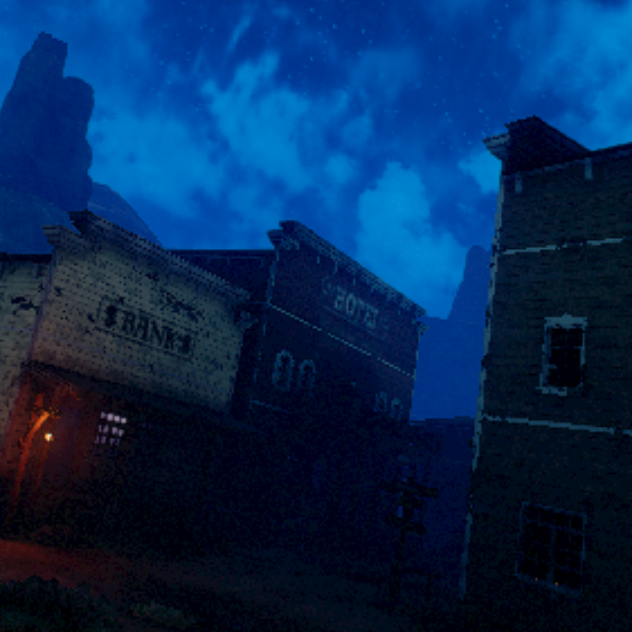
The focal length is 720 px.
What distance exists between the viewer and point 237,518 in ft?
84.8

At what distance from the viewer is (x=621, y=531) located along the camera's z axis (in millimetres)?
15404

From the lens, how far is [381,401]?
40600 mm

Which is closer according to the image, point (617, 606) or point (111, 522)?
point (617, 606)

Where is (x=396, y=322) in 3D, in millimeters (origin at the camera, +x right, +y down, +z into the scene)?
(4160, 164, 41654)

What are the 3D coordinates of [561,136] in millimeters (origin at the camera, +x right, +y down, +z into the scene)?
(6439, -4964, 20450)

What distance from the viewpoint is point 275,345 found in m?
31.1

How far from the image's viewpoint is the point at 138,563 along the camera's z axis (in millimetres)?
17868

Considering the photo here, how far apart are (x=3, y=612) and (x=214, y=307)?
56.6ft

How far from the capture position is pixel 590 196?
1743cm

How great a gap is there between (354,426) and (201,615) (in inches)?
658

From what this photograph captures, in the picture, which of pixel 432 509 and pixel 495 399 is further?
pixel 432 509

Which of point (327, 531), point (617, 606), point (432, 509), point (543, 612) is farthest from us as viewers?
point (432, 509)

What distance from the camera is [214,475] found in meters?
27.7

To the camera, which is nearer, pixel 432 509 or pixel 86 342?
pixel 86 342

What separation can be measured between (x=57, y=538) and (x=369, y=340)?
23.8m

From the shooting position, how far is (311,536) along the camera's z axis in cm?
2893

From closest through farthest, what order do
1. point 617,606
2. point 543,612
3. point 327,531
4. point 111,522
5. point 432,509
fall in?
point 617,606 → point 543,612 → point 111,522 → point 327,531 → point 432,509

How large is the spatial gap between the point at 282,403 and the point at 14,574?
18728mm

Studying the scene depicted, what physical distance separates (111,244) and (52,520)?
8397 millimetres

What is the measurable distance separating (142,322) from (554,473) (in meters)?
13.1

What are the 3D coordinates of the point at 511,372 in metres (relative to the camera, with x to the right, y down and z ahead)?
(4.30, 1.16, 17.89)

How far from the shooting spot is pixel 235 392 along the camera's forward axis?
30032 mm
